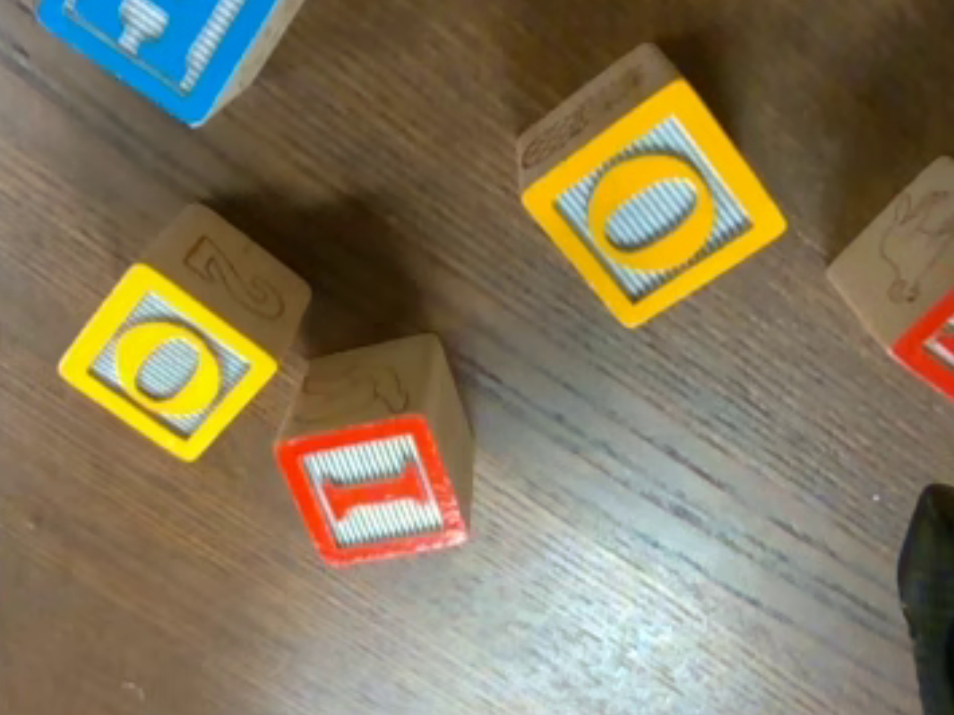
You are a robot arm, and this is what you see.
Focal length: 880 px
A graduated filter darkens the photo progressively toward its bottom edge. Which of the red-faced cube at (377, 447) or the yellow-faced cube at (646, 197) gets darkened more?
the red-faced cube
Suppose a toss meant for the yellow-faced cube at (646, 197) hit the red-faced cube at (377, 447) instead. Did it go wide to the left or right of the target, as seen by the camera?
left
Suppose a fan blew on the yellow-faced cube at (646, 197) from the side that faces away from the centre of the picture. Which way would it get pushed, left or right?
left
